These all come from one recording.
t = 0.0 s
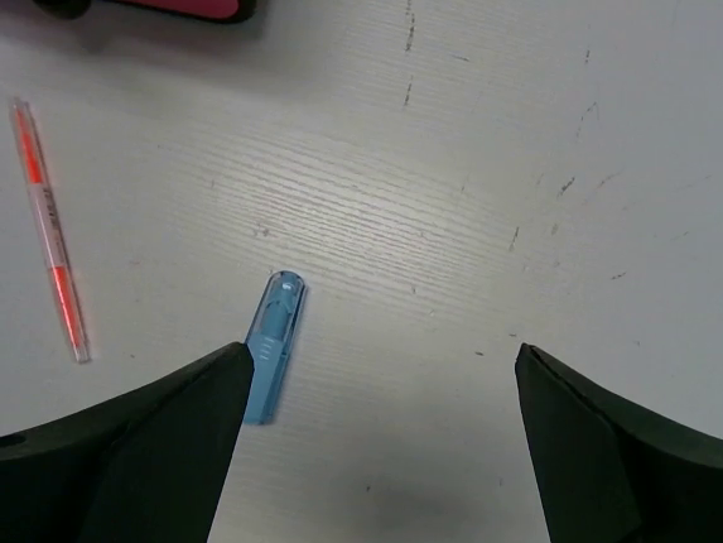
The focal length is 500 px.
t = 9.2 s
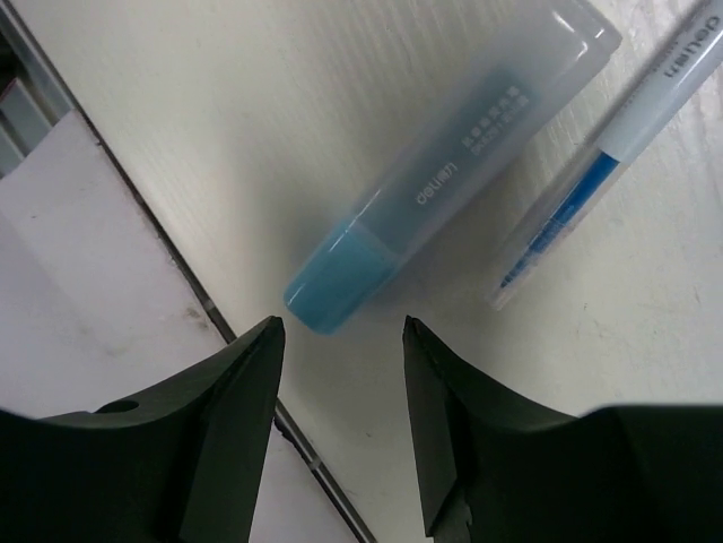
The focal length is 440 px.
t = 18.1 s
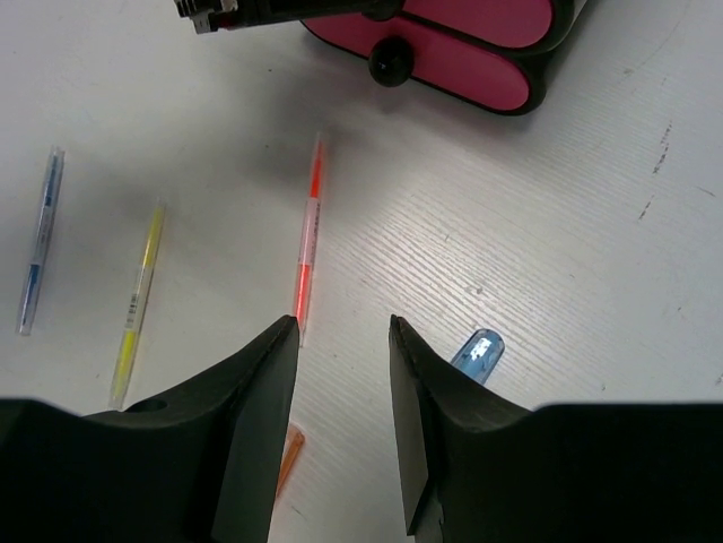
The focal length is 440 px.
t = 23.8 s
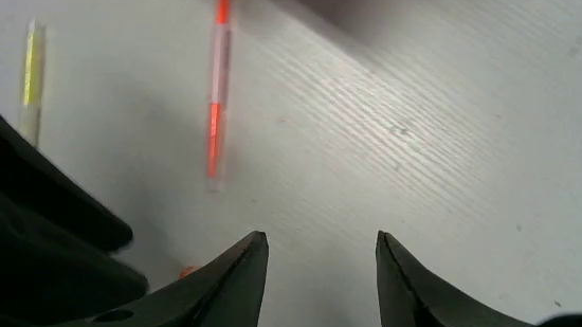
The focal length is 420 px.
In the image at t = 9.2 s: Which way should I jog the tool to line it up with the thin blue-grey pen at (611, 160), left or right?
Right.
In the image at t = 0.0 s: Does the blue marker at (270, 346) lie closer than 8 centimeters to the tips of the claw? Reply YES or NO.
NO.
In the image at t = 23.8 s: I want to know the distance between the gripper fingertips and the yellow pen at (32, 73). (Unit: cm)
24.1 centimeters.
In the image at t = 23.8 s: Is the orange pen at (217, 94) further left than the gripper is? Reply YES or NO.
YES.
